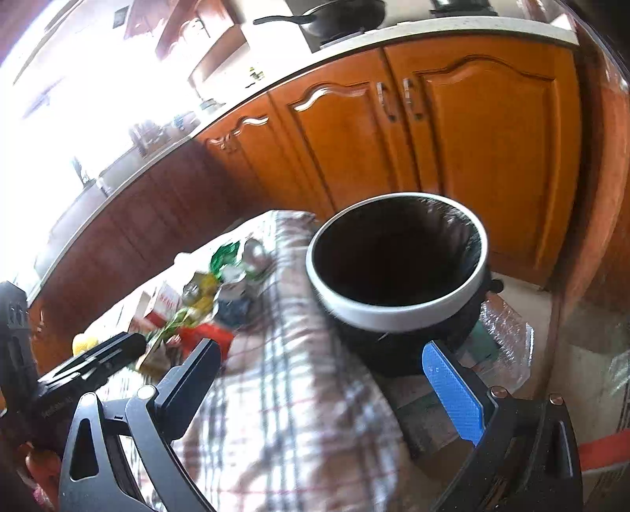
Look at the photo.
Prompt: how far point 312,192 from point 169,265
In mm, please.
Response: Roughly 1115 mm.

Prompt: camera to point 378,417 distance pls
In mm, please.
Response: Maybe 178 mm.

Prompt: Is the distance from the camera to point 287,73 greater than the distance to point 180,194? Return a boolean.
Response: false

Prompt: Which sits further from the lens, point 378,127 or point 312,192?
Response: point 312,192

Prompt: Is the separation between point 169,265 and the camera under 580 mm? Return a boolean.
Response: false

